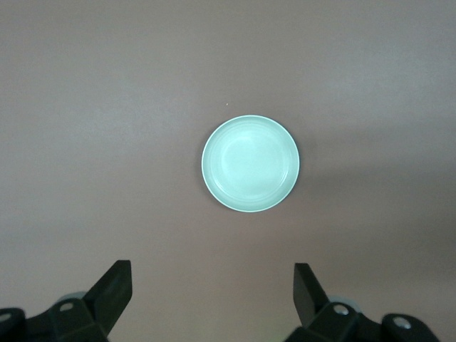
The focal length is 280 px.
- Is the small pale green button small enough across to fit a 0.4m opening?
- yep
